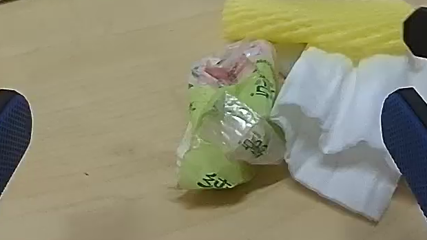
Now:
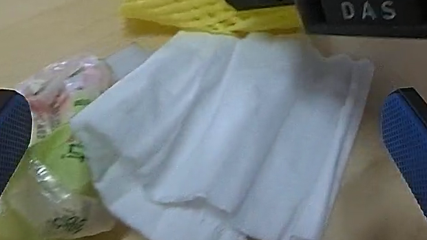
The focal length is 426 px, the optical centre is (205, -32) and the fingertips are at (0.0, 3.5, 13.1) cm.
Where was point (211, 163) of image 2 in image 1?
[362, 127]
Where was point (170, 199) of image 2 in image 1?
[337, 149]
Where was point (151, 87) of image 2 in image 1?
[311, 71]
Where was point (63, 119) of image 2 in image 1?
[242, 83]
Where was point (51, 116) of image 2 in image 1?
[230, 79]
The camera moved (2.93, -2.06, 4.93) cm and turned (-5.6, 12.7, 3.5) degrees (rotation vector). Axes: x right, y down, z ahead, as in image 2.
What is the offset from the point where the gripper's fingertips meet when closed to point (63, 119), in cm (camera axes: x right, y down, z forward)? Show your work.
Same point in image 1: (242, 83)
Lens distortion: too large to triangulate
Depth ≈ 13.6 cm
Right of the camera ≈ -5.0 cm
Down from the camera ≈ 5.3 cm
Offset = (right, down, depth) - fingertips = (-5.0, 5.3, 13.6) - (0.0, 3.5, 13.1) = (-5.0, 1.8, 0.5) cm
Would closing now pinch that exact spot? no
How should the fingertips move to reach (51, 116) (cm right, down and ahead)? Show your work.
Same point in image 1: (230, 79)
Lens distortion: too large to triangulate
Depth ≈ 13.8 cm
Right of the camera ≈ -5.5 cm
Down from the camera ≈ 5.3 cm
Offset = (right, down, depth) - fingertips = (-5.5, 5.3, 13.8) - (0.0, 3.5, 13.1) = (-5.5, 1.8, 0.7) cm
Would closing now pinch that exact spot? no
